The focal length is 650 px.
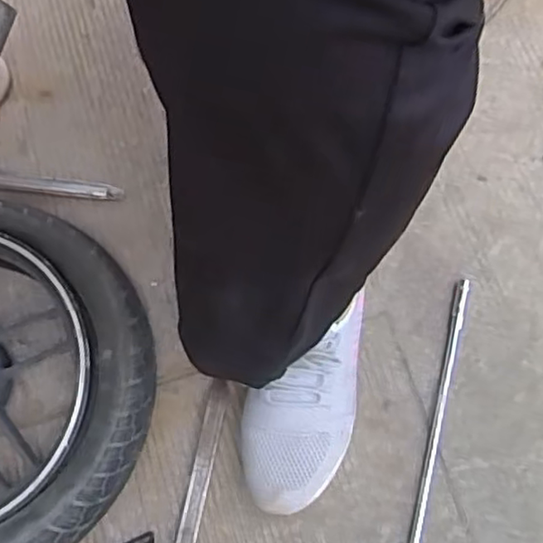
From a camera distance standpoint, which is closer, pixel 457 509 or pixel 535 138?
pixel 457 509

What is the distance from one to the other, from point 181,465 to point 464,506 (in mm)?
257

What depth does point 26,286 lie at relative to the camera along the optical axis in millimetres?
656

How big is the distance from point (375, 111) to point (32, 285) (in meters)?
0.52

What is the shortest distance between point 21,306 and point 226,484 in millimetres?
275

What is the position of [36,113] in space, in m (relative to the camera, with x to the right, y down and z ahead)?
(-0.263, -0.175, 0.726)

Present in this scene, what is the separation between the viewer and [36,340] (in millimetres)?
633

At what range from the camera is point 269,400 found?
546 mm

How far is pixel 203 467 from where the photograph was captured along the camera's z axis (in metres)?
0.58

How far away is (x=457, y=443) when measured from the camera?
0.59 meters

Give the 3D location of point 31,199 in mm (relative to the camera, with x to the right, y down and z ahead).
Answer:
(-248, -73, 663)

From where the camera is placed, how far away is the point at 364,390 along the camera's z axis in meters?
0.61

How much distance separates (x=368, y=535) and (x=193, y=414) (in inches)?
7.51

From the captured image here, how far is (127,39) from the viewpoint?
76.1cm

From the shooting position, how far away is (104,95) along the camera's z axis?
734 millimetres

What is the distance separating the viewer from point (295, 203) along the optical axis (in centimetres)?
27.0

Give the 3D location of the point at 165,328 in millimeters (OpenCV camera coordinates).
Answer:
(-105, 57, 633)

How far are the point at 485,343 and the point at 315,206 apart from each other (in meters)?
0.42

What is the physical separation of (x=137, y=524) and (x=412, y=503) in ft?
0.81
